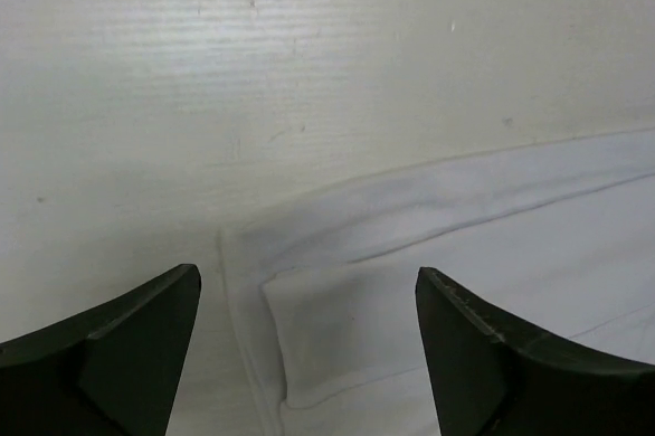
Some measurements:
my fingertips and the clothing at [442, 245]: how far apart? A rough figure will do.

Approx. 0.09 m

